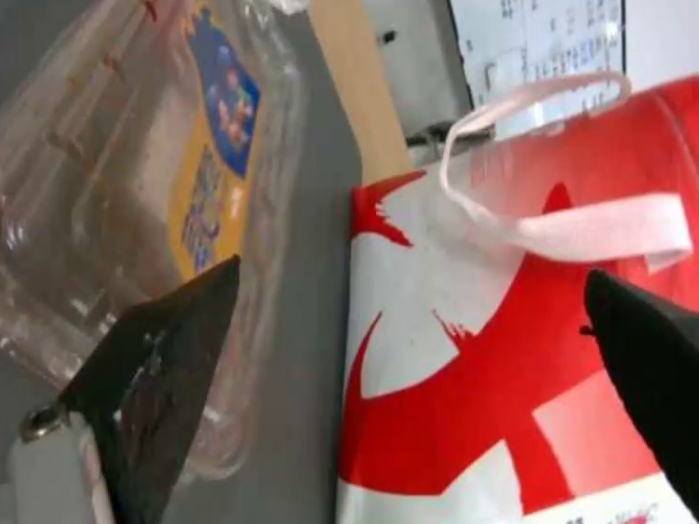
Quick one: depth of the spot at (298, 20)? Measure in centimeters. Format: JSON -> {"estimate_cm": 42}
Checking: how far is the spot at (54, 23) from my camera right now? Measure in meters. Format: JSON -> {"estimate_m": 0.18}
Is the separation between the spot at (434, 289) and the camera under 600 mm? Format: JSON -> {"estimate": true}
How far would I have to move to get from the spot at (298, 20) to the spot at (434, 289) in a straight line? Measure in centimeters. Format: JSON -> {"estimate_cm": 23}
